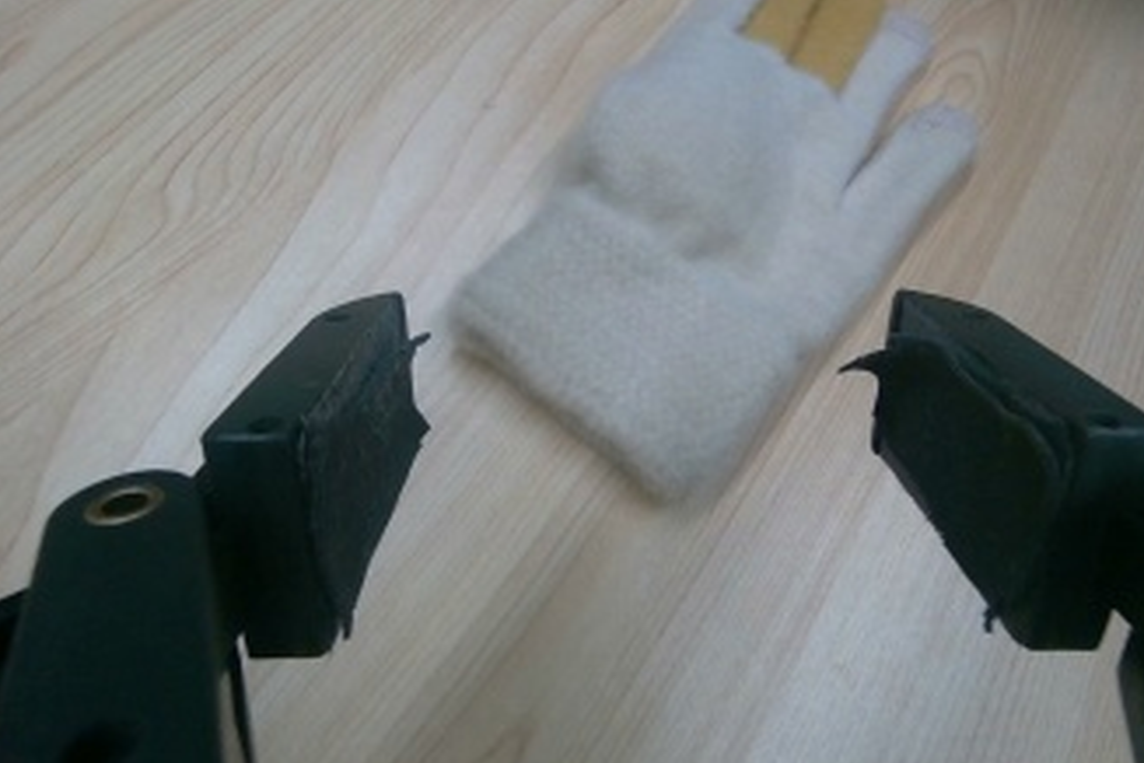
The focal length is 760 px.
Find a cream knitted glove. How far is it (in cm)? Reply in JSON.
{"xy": [708, 246], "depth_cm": 19.8}
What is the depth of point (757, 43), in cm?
23.3
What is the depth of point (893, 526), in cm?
18.6
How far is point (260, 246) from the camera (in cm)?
20.1
